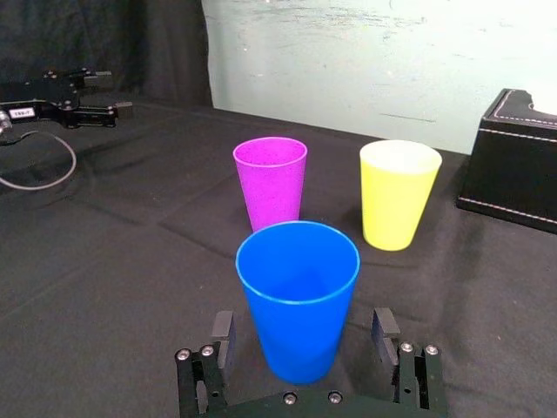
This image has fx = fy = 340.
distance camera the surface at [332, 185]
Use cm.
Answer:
40.8
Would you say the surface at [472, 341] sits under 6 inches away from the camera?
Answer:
No
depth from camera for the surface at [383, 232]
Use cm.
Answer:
29.3
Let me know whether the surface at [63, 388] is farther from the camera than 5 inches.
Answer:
Yes
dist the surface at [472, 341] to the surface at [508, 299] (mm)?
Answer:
56
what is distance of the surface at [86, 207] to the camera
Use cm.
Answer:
38.6
